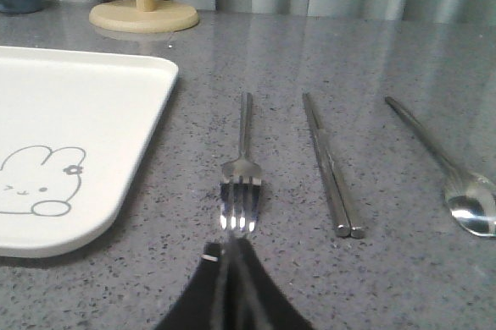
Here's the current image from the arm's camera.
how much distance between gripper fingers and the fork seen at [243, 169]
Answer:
0.144 m
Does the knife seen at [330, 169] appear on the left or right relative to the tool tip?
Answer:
right
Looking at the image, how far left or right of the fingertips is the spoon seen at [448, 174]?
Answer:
right 0.144 m
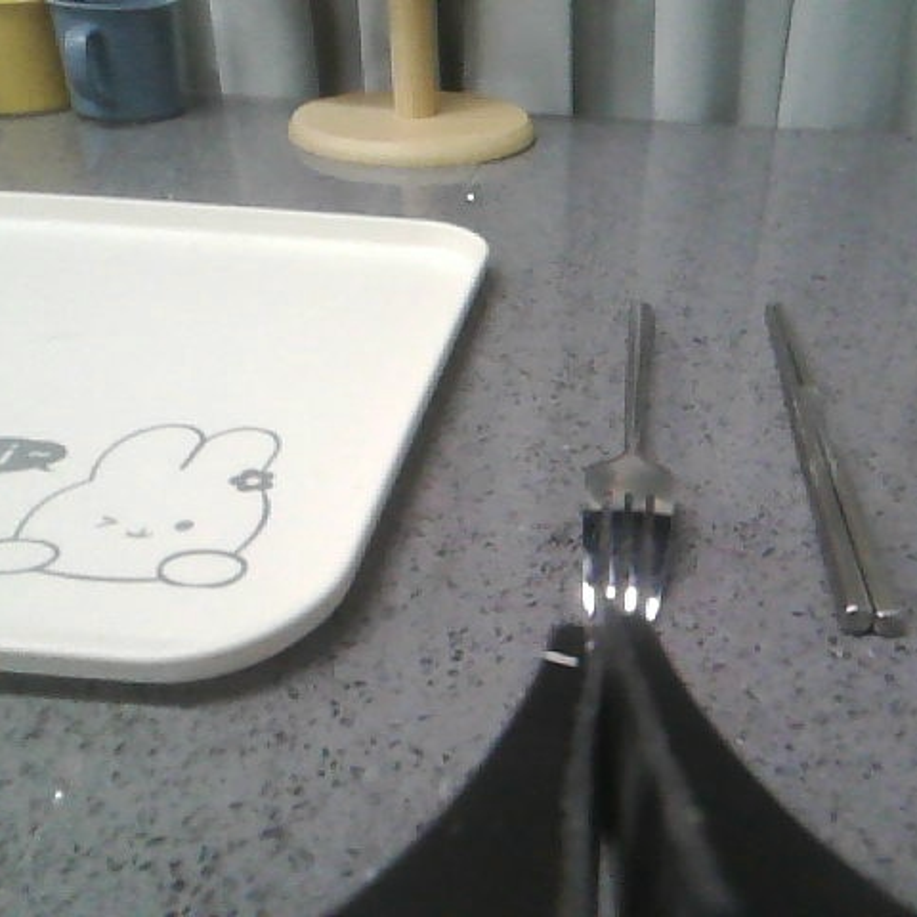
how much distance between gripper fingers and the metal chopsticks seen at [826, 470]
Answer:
0.172 m
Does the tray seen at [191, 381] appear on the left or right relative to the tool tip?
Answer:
left
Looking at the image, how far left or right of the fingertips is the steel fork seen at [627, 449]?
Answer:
right 0.008 m
